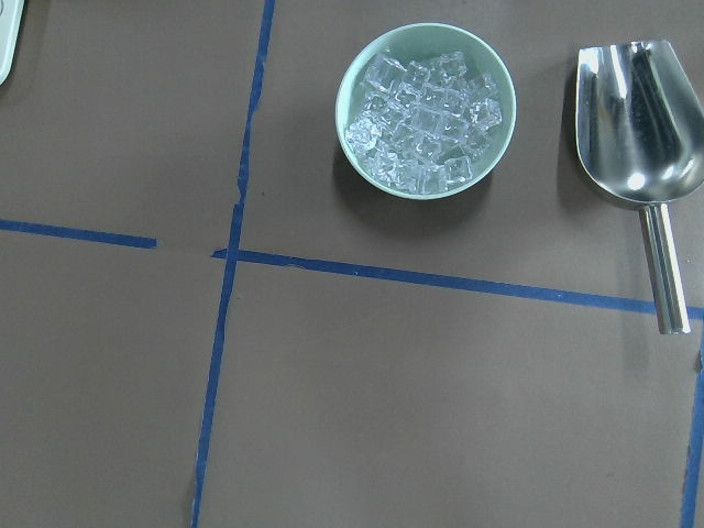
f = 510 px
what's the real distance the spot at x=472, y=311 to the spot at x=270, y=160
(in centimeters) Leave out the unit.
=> 22.2
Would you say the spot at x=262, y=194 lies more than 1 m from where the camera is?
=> no
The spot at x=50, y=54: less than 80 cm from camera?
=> yes
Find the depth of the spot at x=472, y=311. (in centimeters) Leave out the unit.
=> 42.9
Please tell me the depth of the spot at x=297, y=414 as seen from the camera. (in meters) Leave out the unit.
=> 0.442
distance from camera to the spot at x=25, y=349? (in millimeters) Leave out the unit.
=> 474
